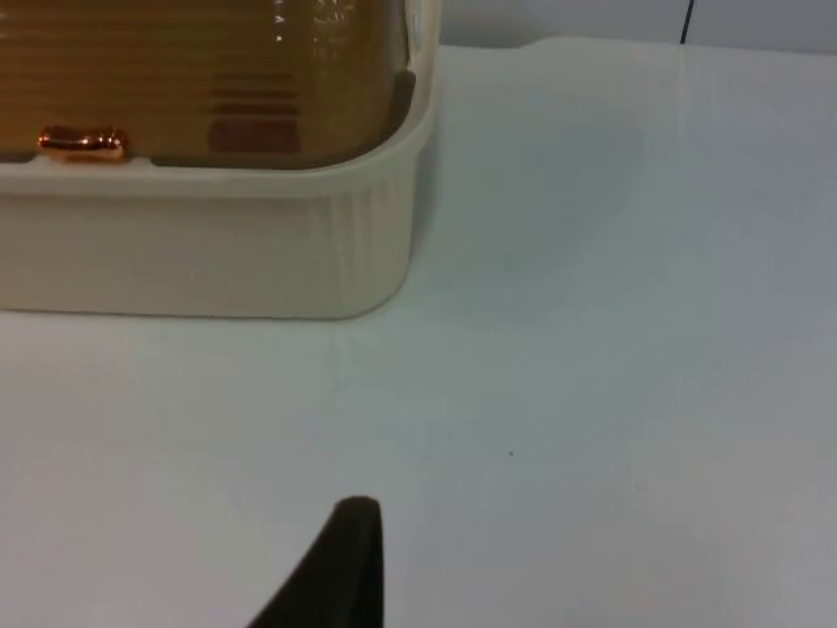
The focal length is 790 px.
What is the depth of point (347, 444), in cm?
44.7
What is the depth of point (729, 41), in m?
0.709
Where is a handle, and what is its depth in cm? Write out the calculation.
Position in the image: (83, 143)
Edge pixels: (37, 143), (126, 146)
Size in pixels = sqrt((126 - 37)**2 + (146 - 143)**2) = 89 px
Physical size ~ 4.4 cm
Distance = focal length * physical size / size in pixels = 790 * 4.4 / 89 = 39.1 cm
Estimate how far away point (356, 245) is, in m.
0.454
